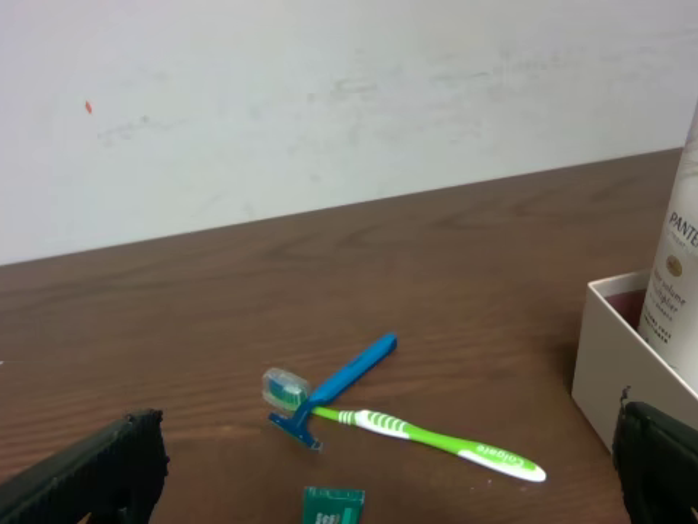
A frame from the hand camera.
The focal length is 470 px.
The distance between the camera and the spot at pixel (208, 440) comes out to 32.2 cm.
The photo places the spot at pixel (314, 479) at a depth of 28.3 cm.
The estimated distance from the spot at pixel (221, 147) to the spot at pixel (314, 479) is 41.0 cm.
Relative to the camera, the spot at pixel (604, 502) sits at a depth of 24.1 cm.
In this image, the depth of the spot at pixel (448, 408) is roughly 31.3 cm.
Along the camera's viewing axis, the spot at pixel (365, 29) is 52.2 cm out.
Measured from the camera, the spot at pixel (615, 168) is 60.9 cm away.
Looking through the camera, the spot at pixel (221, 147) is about 56.8 cm away.
